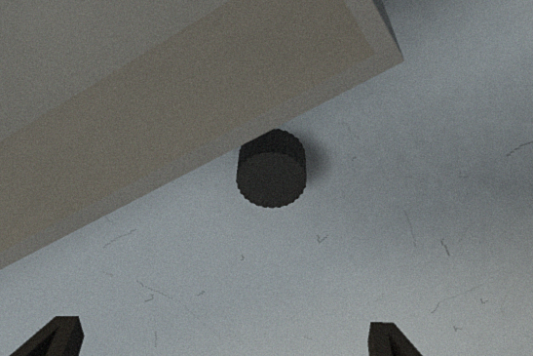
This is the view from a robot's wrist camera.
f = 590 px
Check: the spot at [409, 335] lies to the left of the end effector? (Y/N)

N

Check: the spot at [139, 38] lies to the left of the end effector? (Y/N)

Y

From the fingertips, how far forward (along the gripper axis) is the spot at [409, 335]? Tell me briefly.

Roughly 9.0 centimeters ahead of the tips.

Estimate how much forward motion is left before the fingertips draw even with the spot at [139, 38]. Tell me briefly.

Still 8.8 centimeters.

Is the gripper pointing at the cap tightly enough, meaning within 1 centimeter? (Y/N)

N

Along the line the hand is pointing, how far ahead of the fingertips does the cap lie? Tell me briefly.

Approx. 7.7 centimeters.

